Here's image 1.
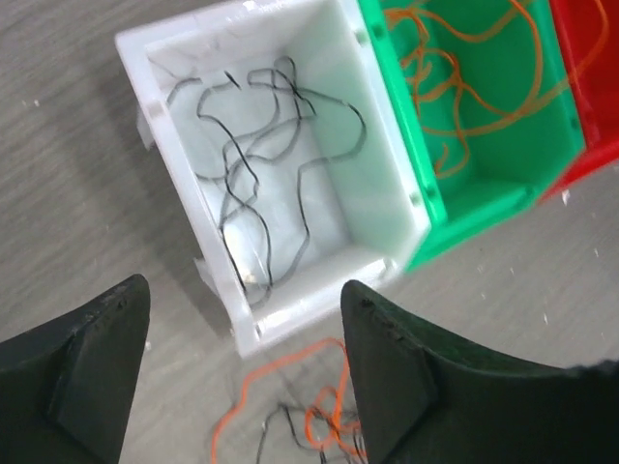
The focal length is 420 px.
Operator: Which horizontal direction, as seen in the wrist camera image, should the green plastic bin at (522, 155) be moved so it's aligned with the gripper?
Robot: Left
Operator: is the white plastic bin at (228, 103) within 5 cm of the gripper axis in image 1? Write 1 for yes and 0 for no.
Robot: 1
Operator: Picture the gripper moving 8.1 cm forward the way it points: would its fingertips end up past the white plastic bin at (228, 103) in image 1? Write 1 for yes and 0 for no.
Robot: 0
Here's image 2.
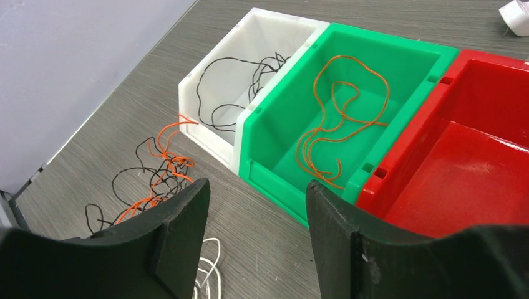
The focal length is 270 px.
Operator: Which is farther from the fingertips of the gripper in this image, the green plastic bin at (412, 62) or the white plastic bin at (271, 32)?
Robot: The white plastic bin
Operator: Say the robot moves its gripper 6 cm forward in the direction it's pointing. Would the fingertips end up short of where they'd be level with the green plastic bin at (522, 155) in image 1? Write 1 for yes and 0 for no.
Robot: 1
